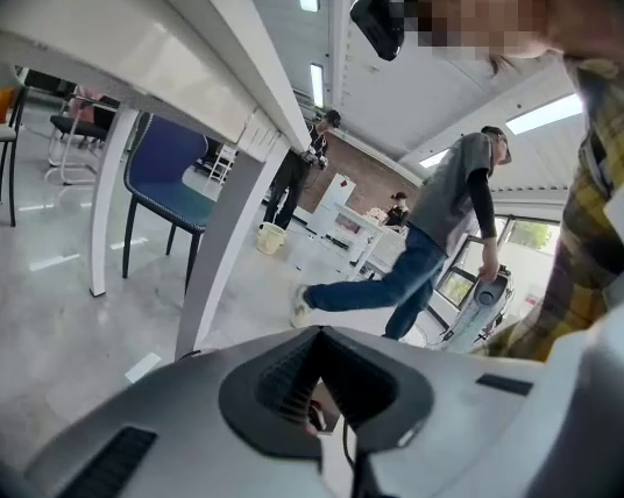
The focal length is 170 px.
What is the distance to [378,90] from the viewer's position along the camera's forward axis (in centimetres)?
207.6

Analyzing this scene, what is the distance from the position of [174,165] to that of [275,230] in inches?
44.45

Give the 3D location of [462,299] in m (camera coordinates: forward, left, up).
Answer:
(2.671, -2.850, -1.006)

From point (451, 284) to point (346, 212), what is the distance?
3271mm

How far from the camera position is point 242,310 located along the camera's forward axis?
0.907m

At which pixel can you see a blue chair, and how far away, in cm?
(178, 183), 73.4 cm

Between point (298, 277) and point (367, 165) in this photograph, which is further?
point (367, 165)

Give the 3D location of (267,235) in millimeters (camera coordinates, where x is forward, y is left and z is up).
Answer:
(1620, 423, 125)

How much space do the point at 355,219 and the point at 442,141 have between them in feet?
8.088

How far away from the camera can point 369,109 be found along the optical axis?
270.2 cm

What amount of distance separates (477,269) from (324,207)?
3444 mm

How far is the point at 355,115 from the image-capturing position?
122.72 inches

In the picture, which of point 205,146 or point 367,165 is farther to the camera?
point 367,165

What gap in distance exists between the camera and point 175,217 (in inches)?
20.41

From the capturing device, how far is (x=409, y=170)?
3.764 metres

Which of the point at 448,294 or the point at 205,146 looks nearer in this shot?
the point at 205,146

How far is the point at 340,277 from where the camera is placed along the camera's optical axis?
2159 millimetres

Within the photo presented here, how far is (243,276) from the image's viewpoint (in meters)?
1.183
